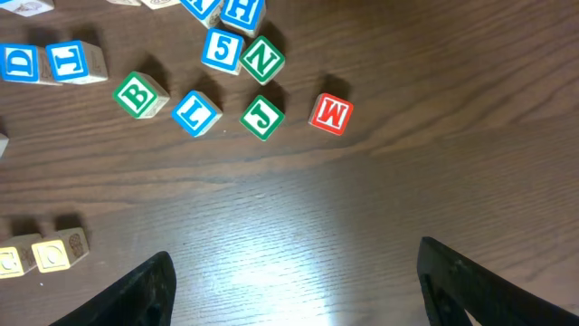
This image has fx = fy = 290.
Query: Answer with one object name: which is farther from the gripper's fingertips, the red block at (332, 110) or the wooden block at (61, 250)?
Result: The wooden block
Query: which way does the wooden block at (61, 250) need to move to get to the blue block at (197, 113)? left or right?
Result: Right
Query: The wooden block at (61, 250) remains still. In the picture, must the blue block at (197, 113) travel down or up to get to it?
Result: Down
